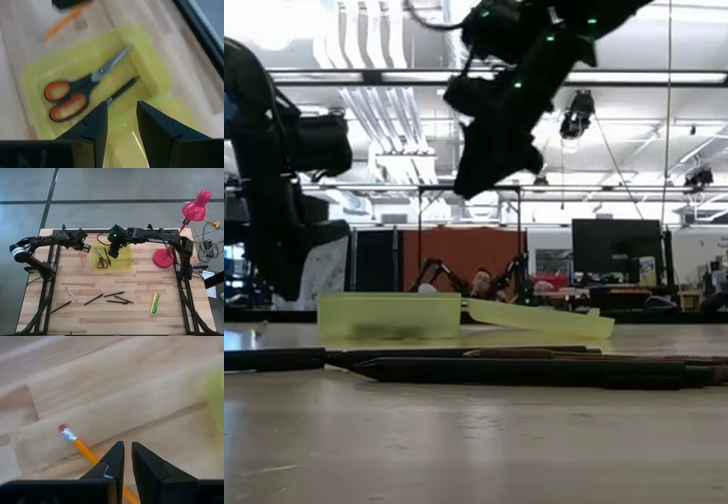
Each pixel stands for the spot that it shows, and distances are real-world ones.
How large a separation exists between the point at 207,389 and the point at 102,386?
0.101 metres

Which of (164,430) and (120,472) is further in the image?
(164,430)

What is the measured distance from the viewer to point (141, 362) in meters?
0.146

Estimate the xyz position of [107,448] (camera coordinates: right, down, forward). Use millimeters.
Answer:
(-5, 27, 144)

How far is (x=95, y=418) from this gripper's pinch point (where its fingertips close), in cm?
5.0

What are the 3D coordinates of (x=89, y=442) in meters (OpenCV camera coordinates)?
(-0.021, 0.021, 0.145)

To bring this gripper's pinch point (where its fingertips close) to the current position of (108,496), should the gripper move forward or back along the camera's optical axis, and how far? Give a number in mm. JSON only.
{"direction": "back", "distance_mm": 74}

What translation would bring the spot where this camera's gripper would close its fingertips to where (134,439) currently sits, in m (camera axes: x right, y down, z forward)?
(0.010, -0.002, 0.035)

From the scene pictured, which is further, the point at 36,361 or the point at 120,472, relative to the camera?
the point at 36,361

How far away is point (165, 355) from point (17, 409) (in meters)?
0.153

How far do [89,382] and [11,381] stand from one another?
0.077m

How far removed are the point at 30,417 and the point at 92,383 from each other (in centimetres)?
6.8

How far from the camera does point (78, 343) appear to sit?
149 millimetres

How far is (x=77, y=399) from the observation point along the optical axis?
14.7 centimetres

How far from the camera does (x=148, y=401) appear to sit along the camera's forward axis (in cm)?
14.4

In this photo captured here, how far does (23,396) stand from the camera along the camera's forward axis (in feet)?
0.486

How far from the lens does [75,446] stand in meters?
0.145

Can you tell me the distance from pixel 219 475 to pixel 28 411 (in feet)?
0.631

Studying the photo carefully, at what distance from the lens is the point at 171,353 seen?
14.5 centimetres

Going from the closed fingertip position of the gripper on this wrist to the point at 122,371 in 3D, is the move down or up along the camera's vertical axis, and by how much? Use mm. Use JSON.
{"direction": "up", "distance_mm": 67}

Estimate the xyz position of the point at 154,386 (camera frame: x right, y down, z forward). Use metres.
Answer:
(0.041, -0.032, 0.145)

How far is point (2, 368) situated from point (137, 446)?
0.152 meters

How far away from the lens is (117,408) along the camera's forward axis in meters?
0.145

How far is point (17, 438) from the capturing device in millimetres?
147
